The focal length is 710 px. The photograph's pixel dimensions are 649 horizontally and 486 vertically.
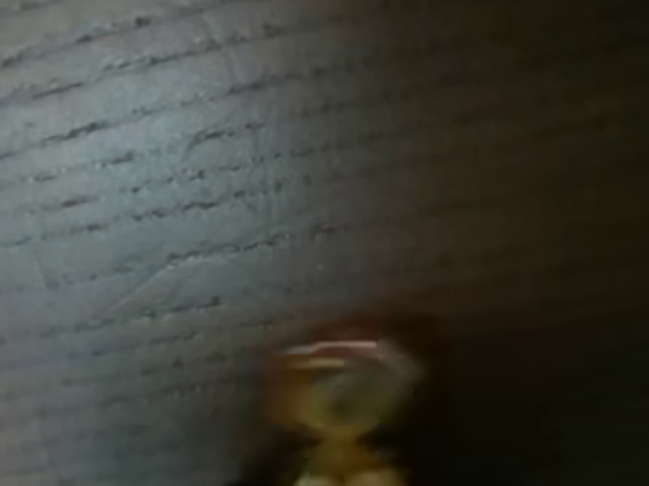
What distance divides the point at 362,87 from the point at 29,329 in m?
0.05

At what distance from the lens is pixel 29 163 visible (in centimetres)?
9.1

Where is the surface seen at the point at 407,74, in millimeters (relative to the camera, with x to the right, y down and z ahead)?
(10, -21, 87)

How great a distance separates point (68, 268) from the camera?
9.4cm

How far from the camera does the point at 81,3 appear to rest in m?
0.09

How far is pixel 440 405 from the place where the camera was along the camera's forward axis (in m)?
0.10

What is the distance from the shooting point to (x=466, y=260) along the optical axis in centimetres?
9.2

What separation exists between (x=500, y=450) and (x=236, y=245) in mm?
47

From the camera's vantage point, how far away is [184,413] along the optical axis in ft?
0.32

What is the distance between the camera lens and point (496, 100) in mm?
87

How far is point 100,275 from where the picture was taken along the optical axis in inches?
3.71

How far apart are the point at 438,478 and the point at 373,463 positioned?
0.02 metres

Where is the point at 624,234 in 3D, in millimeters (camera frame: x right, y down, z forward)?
(39, -1, 90)

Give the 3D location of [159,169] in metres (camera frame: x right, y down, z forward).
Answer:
(-0.021, -0.009, 0.091)

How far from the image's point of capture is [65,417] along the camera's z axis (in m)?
0.10

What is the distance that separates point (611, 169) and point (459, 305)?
26 millimetres

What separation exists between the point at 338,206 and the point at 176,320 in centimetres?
2.6
